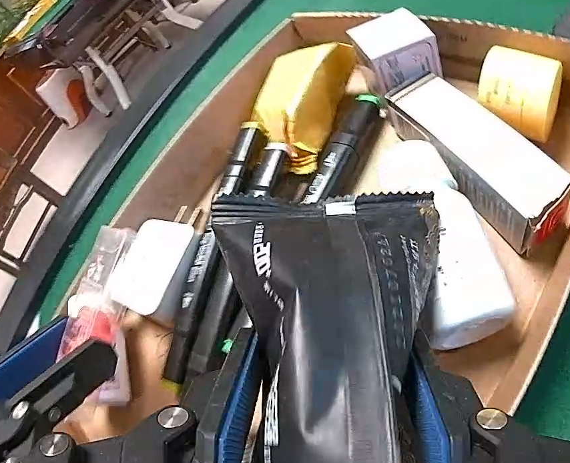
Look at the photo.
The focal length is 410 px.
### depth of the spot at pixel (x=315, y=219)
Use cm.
About 12.0 centimeters.

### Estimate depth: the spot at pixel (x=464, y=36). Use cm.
About 17.7 centimeters.

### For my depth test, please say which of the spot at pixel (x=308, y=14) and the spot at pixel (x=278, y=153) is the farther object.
The spot at pixel (x=308, y=14).

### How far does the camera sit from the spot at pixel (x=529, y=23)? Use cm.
About 21.0 centimeters.

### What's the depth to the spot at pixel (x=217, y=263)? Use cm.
About 19.4 centimeters.

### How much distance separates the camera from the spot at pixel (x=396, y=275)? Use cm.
About 10.3 centimeters.

